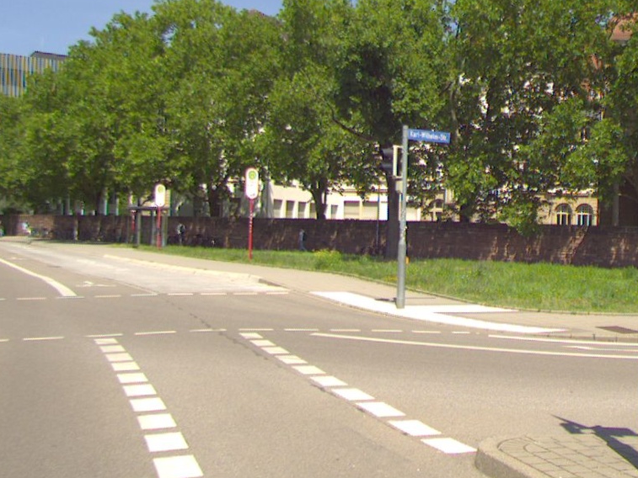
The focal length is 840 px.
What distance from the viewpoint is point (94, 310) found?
585 inches

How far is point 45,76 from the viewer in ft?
220

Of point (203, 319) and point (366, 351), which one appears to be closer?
point (366, 351)

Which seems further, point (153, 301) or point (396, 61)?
point (396, 61)

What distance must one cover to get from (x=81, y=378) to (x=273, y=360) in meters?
1.99

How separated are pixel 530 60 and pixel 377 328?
130 feet

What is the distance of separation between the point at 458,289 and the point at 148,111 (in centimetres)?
4794

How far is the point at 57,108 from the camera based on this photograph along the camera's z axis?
2678 inches

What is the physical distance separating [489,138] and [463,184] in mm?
4614

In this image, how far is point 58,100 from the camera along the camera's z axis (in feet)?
223

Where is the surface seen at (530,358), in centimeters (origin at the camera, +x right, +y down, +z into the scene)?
(274, 149, 1057)

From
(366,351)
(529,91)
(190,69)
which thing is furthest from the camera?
(190,69)

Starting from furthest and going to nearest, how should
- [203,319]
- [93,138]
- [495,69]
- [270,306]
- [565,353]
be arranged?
[93,138] > [495,69] > [270,306] > [203,319] > [565,353]

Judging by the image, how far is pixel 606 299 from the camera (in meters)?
17.5

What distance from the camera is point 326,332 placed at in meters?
12.3

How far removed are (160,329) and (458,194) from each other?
113ft

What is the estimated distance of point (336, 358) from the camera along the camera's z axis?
987 centimetres

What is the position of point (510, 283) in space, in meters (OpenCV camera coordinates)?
(4.95, 1.11, 21.23)

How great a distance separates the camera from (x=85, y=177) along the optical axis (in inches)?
3207

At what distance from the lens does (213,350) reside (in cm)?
1029

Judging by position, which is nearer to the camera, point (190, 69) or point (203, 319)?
point (203, 319)

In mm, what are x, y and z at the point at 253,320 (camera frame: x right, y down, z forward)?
(-995, 1231, 13487)

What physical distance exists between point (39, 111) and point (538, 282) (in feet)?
177
